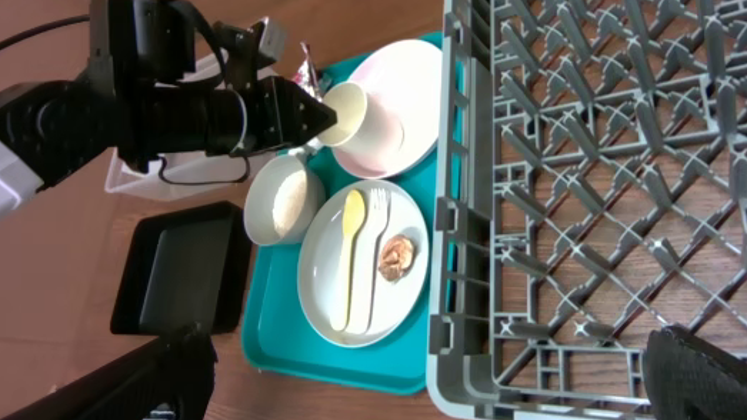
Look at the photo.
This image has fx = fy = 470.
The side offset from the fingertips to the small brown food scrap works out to 3.7cm to the left.
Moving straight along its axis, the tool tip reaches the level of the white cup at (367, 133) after 40.4cm.
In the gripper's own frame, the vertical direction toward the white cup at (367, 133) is down.
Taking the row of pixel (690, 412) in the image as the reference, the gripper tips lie above it.
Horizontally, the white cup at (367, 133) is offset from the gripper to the left.
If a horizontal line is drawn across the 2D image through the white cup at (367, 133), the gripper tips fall below it.
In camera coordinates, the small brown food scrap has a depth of 49.0cm.
